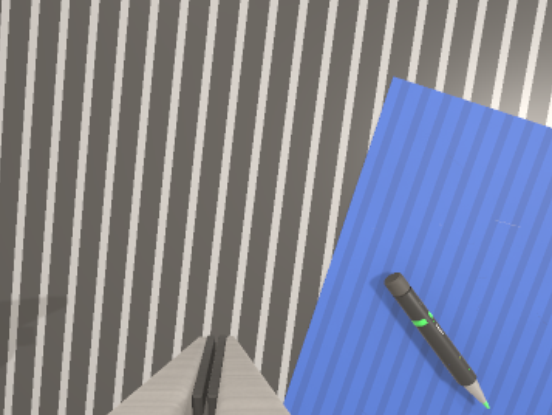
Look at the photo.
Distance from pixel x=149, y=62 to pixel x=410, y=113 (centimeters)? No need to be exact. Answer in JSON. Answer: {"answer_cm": 15}
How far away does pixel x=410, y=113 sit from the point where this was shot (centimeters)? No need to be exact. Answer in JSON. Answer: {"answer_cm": 20}
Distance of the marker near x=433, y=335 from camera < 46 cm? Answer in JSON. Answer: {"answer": true}
